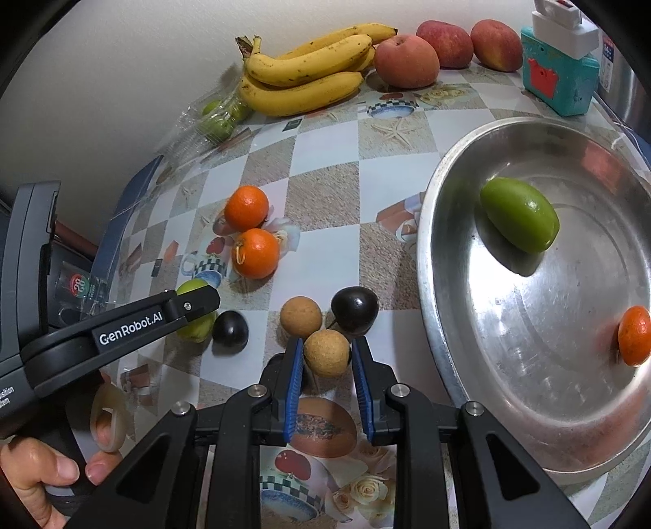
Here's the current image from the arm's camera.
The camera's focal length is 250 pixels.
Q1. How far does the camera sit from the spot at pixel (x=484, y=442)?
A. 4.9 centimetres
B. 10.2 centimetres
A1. A

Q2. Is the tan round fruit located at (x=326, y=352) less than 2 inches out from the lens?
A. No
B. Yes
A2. A

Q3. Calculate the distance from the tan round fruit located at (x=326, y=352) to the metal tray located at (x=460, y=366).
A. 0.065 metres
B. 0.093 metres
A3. A

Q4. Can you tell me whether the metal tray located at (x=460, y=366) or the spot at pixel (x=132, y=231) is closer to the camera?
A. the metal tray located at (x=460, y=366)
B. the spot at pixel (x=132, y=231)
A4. A

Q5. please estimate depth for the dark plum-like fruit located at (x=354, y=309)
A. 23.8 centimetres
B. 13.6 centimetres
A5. B

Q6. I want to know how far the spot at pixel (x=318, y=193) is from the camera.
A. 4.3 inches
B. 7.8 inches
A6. B

